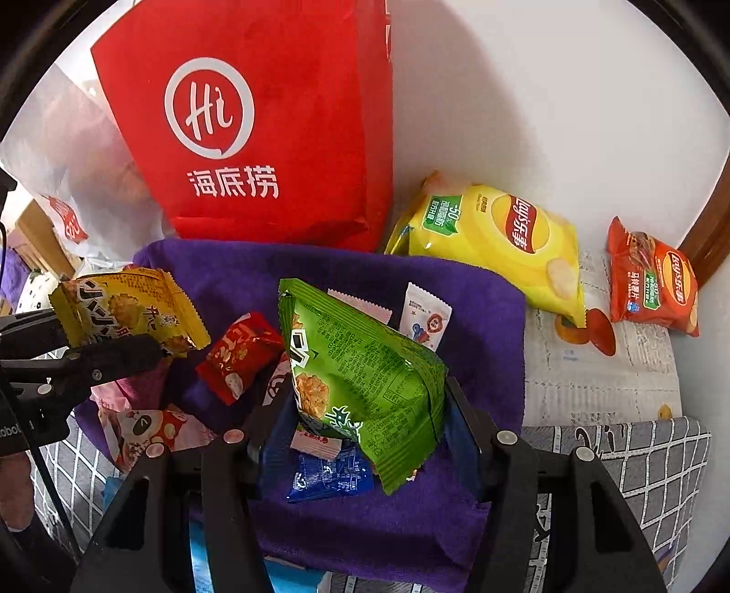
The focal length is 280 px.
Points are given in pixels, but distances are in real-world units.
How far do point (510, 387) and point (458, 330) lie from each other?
0.185 ft

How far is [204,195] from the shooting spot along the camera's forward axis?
0.651 ft

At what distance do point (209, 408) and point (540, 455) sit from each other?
8.01 inches

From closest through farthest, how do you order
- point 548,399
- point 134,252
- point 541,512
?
point 541,512 < point 548,399 < point 134,252

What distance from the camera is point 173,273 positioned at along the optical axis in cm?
23.5

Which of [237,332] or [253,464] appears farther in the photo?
[237,332]

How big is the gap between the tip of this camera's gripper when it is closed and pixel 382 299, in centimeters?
8.5

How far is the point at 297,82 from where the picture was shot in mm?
111

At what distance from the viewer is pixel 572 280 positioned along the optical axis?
0.20m

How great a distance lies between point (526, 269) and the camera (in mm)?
202

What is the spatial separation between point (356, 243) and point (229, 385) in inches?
5.49

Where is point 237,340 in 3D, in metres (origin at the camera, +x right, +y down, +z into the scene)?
(-0.093, 0.021, 0.179)

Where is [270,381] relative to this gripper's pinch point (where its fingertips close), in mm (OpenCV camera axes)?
(-65, 9, 38)

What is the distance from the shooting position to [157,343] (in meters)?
0.11

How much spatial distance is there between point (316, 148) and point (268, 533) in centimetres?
23.4

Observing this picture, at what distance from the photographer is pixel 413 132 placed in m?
0.23

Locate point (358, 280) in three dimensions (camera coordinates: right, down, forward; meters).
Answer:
(-0.009, -0.022, 0.207)

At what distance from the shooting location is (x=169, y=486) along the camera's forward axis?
0.168 ft

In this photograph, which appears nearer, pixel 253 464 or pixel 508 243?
pixel 253 464

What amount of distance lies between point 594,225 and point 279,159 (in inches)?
13.76

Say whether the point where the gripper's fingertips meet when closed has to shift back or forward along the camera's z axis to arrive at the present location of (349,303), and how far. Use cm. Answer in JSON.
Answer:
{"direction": "forward", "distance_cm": 7.2}

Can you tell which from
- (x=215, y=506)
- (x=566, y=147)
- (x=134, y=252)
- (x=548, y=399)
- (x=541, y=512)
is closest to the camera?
(x=215, y=506)

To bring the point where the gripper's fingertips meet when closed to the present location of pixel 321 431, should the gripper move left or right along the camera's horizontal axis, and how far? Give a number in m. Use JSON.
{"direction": "left", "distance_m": 0.018}

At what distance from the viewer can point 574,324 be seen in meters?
0.20

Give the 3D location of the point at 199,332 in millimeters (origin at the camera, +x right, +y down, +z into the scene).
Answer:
(-89, 11, 127)

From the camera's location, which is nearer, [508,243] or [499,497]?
[499,497]

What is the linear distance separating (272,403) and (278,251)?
152 millimetres
